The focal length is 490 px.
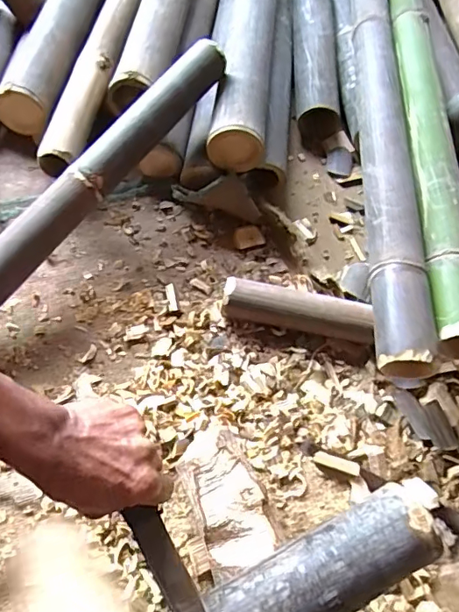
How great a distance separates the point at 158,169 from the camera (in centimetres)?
73.9

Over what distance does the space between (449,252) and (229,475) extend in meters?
0.350

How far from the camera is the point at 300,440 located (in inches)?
23.58

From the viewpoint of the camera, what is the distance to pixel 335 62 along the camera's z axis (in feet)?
2.720

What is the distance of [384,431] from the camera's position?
1.986ft

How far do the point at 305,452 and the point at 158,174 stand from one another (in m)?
0.454

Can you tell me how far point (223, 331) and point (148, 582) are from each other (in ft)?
0.966

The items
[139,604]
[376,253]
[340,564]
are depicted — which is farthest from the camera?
[376,253]

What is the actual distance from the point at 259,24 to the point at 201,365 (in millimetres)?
552

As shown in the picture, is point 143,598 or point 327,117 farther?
point 327,117

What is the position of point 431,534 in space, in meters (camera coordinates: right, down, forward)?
(0.177, 0.200, 0.451)

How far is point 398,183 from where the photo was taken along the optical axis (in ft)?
1.982

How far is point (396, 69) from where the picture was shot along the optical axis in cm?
73.0

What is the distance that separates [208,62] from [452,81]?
47.9 cm

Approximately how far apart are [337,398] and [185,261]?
10.97 inches

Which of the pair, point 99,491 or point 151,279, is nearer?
point 99,491

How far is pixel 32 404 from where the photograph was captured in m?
0.387

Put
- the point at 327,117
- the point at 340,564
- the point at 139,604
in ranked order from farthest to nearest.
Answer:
1. the point at 327,117
2. the point at 139,604
3. the point at 340,564

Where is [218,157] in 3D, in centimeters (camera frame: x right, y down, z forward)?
(-1.6, -21.1, 68.1)

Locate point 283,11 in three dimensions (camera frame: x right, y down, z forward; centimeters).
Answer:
(10.1, -55.0, 88.4)

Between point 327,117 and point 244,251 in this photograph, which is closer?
point 244,251

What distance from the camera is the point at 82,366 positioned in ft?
2.023

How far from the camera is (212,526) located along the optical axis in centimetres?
50.7
